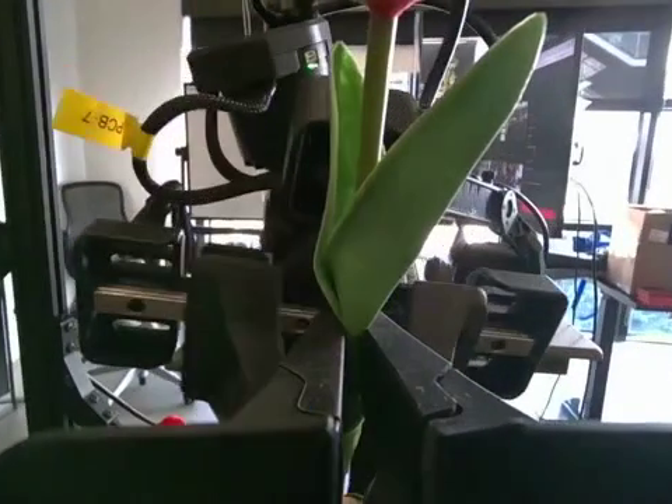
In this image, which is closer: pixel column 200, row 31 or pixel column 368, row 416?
pixel column 368, row 416

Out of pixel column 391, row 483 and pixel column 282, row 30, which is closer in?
pixel column 391, row 483

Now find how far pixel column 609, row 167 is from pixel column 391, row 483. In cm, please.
~382 cm

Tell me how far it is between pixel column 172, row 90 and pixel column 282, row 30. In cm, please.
~327 cm

